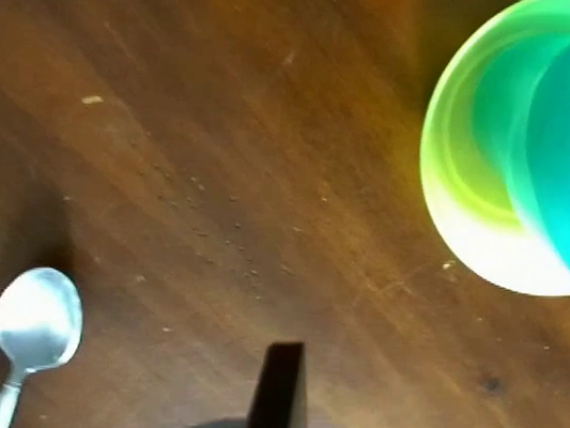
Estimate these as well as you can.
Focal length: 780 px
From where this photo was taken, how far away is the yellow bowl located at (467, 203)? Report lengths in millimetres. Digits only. 331
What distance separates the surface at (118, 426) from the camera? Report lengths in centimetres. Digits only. 37.7
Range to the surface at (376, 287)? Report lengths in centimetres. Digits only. 36.0
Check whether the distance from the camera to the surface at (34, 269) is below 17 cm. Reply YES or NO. NO
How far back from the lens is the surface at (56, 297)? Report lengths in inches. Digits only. 13.4
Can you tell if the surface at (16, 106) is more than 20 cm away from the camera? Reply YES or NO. YES
